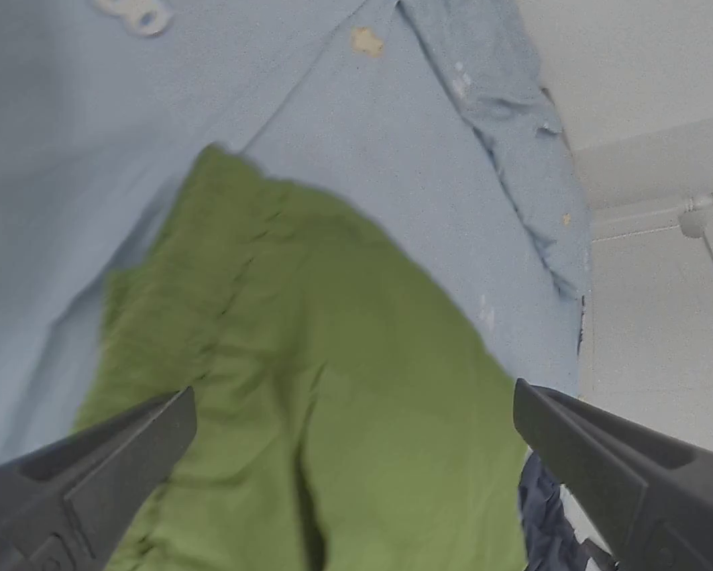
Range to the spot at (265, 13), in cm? 16.8
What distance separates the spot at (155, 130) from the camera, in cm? 12.6
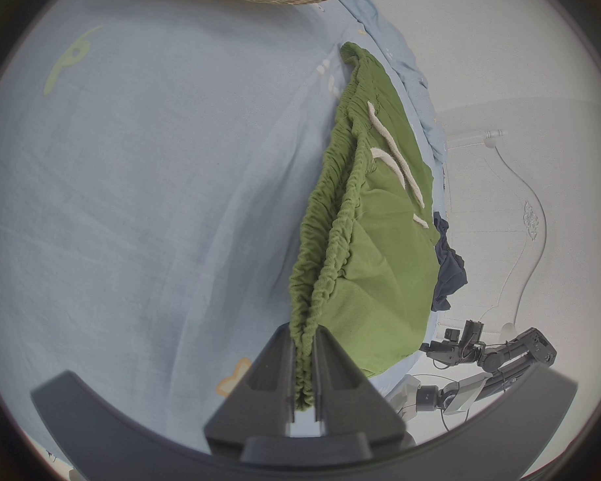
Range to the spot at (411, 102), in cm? 44.6
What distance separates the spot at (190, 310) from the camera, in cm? 6.6
